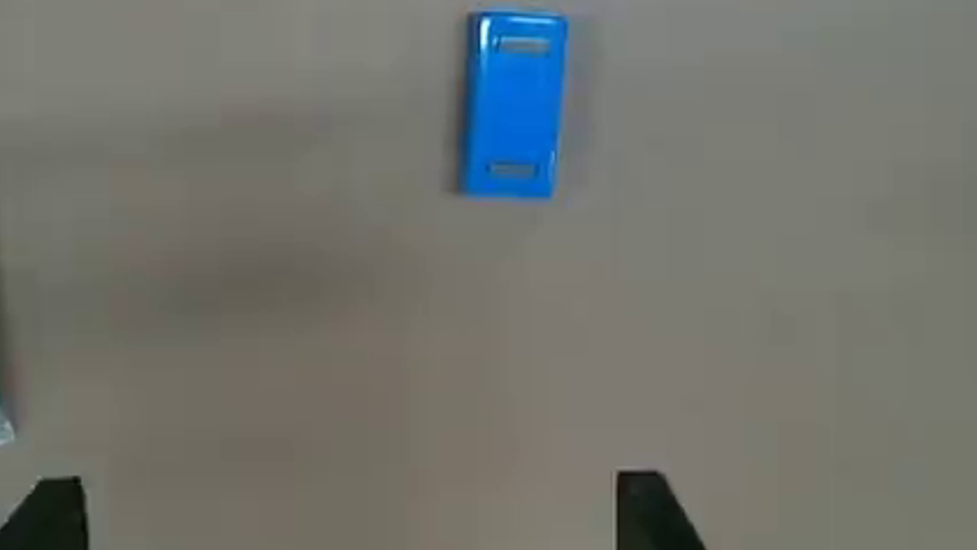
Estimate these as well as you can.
**Question:** In the wrist-mounted camera's frame, is an up or a down shift needed to point at the eraser?
**Answer:** up

**Question:** What direction, left or right, puts the gripper in line with the eraser?
**Answer:** right

**Question:** How far away along the pointing direction is the eraser from the gripper fingertips?
**Answer:** 37.1 cm

